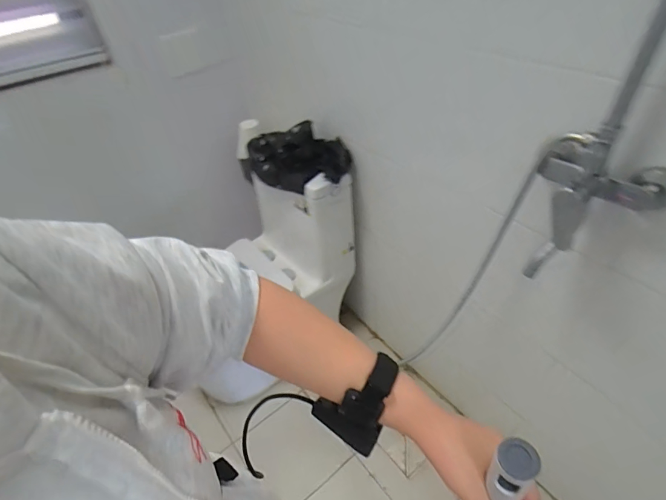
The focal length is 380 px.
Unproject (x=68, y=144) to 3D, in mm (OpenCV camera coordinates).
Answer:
(-1029, -411, 1478)

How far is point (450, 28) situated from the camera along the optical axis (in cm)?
76.0

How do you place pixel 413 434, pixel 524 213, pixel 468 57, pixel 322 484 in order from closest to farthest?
pixel 413 434 → pixel 524 213 → pixel 468 57 → pixel 322 484

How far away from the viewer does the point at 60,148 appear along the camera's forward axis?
1457mm

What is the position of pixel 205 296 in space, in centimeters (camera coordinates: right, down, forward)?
(-9.1, 3.3, 27.0)

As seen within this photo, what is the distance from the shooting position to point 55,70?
1242mm

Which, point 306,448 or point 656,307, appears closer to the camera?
point 656,307

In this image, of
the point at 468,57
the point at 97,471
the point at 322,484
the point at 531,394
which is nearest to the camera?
the point at 97,471

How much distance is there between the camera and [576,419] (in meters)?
1.034

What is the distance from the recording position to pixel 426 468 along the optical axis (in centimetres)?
116.9

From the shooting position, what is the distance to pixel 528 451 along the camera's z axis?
0.273 metres

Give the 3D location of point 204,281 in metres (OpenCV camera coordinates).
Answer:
(-0.092, 0.023, 0.273)

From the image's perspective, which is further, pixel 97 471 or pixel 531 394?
pixel 531 394

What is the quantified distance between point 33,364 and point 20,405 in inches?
1.06

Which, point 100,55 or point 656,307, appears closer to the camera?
point 656,307

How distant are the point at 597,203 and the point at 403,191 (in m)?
0.597

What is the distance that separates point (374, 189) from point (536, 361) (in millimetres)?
660

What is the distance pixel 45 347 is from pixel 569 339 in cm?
112.0

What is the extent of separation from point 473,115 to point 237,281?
838mm

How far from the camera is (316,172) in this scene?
3.646 ft

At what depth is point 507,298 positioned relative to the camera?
860mm

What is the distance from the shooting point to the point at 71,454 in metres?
0.157

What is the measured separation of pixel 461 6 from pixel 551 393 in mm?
968
